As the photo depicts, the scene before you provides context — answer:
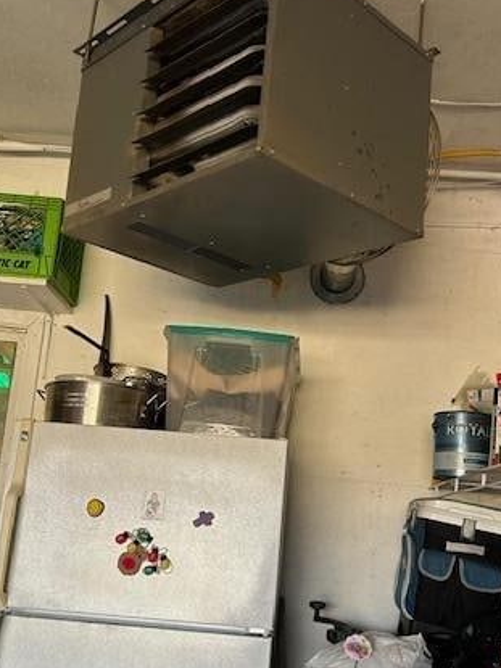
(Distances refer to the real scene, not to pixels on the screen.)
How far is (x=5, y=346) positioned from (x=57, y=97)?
938mm

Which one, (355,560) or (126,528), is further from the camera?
(355,560)

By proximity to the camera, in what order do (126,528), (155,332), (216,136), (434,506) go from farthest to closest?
(155,332) > (434,506) > (126,528) > (216,136)

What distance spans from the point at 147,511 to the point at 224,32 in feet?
3.82

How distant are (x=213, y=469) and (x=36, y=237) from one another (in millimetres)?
1137

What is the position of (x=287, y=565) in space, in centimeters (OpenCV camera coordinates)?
(13, 81, 255)

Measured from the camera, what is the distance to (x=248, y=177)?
63.8 inches

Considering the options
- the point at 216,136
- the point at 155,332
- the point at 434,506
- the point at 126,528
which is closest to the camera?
the point at 216,136

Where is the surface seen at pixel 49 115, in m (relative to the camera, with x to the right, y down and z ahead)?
(-0.72, -0.78, 2.75)

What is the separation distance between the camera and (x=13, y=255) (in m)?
2.58

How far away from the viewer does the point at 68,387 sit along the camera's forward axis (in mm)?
2167

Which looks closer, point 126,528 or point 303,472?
point 126,528

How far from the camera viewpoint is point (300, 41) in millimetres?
1583

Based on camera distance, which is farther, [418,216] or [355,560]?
[355,560]

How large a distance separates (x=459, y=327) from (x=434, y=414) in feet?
1.20

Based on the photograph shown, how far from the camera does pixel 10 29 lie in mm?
2317

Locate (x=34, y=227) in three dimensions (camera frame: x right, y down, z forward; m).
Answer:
(-0.74, -0.36, 2.61)

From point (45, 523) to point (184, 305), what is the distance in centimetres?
112

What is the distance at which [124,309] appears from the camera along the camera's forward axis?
2843 millimetres

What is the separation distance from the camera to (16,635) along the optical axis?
186cm

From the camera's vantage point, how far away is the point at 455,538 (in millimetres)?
2293

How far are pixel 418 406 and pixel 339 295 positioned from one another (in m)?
0.51

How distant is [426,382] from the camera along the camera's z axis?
8.91ft
